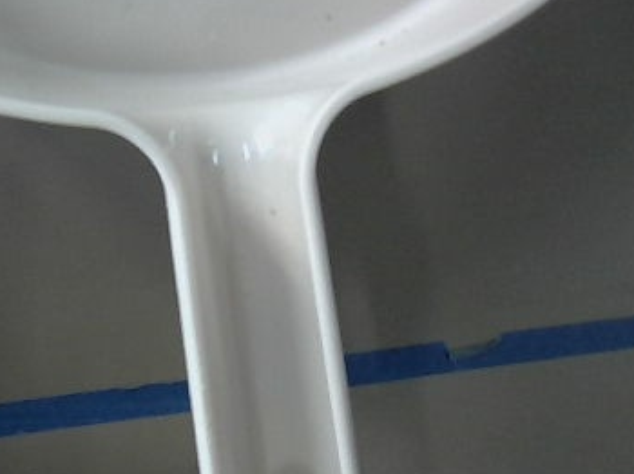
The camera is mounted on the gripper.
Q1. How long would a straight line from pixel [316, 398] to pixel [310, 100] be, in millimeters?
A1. 66 mm

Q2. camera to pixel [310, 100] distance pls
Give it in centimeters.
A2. 18.7 cm

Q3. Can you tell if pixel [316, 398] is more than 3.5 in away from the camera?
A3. Yes

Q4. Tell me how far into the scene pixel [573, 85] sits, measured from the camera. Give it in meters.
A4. 0.243 m

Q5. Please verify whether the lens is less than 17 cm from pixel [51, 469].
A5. No

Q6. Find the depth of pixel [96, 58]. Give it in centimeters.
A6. 22.1 cm

